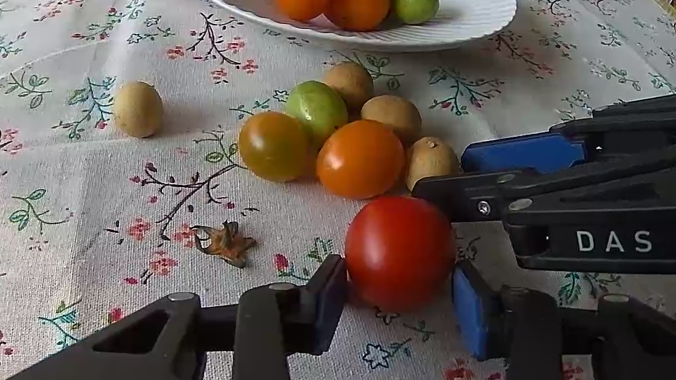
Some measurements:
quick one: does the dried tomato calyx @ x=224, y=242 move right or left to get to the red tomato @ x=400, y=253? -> right
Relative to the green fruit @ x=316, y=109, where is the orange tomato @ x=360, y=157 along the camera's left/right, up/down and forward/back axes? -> 2.0 centimetres to the right; 2.1 centimetres down; 1.6 centimetres back
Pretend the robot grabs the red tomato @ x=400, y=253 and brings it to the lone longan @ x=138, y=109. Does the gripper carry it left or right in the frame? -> left
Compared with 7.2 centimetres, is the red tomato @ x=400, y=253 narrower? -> yep
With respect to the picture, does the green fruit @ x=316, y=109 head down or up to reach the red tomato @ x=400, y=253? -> down
